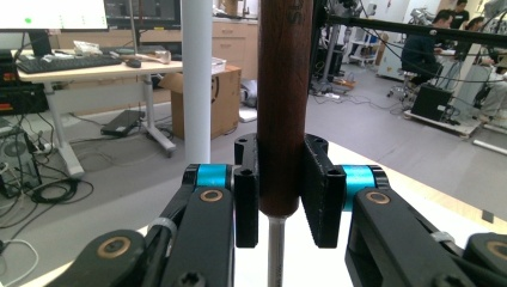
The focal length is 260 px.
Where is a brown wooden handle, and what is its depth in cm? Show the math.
Position in the image: (286, 14)
Endpoints: (257, 107), (305, 108)
Apparent size = sqrt((305 - 257)^2 + (108 - 107)^2) = 48 px
True size: about 1.7 cm
Distance from the camera = focal length * true size / apparent size = 260 * 1.7 / 48 = 9.2 cm
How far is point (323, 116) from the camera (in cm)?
297.4
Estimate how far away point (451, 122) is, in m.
3.05
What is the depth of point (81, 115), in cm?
229.9
